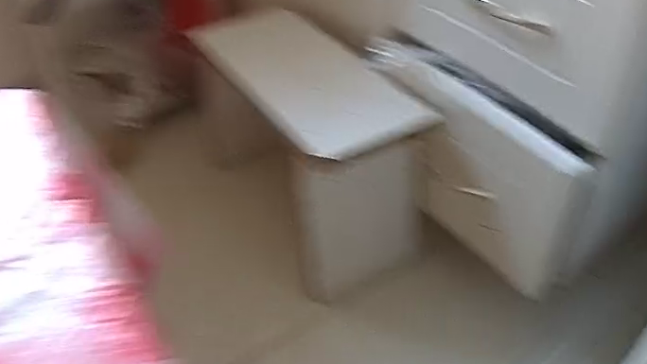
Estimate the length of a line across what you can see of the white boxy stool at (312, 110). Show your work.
Actual size ≈ 44.9 cm
Edge pixels: (249, 16), (410, 257)
Size in pixels = √((410 − 249)² + (257 − 16)²) = 290 px
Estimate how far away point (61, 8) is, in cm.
77.8
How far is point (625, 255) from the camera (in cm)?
90.4
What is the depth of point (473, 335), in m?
0.791
